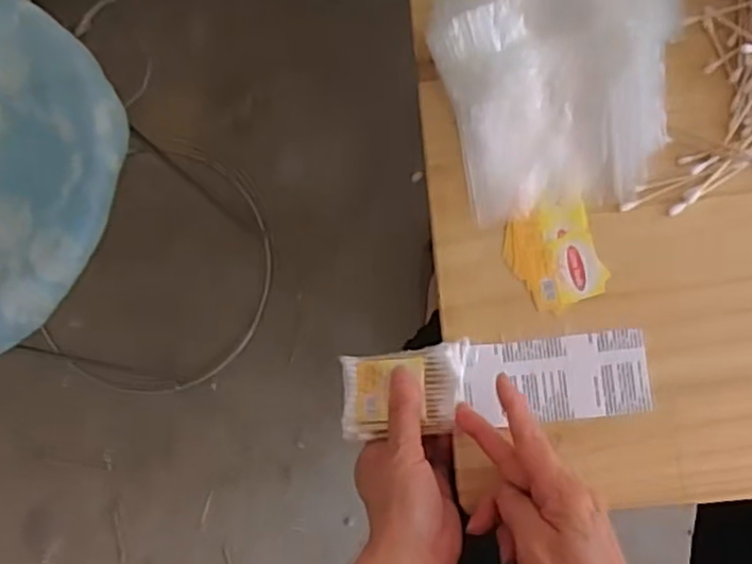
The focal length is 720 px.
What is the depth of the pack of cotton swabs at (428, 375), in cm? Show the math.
Edges: (343, 386), (463, 386)
Physical size ≈ 7.5 cm
Size in pixels = 463 − 343 = 120 px
Distance from the camera = focal length × physical size ÷ size in pixels = 720 × 7.5 ÷ 120 = 45.0 cm
